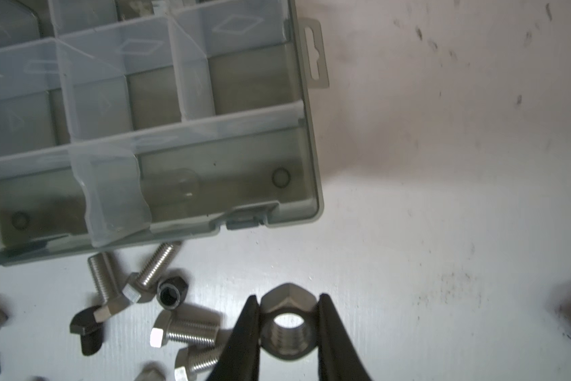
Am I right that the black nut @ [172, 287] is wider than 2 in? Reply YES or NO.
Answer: NO
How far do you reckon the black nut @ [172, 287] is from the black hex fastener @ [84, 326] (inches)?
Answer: about 2.9 in
